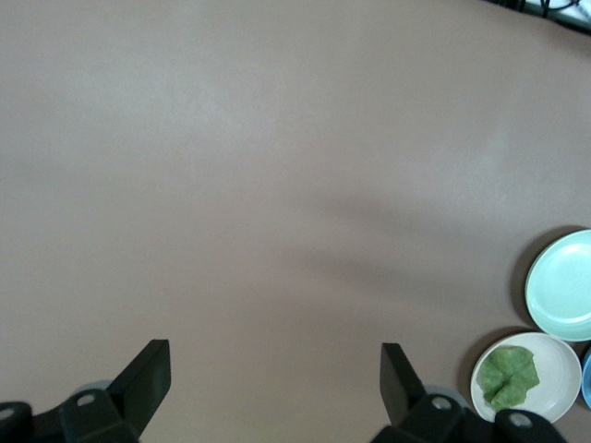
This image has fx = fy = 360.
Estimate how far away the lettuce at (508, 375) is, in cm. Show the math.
Physical span ~ 10.3 cm
Opposite edges: (480, 384), (535, 368)
Span in pixels = sqrt((535 - 480)**2 + (384 - 368)**2) = 57 px
Distance from the camera = focal length * physical span / span in pixels = 360 * 10.3 / 57 = 65.1 cm
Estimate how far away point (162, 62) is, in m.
0.543
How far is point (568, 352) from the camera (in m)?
0.624
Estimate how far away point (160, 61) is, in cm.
54.3
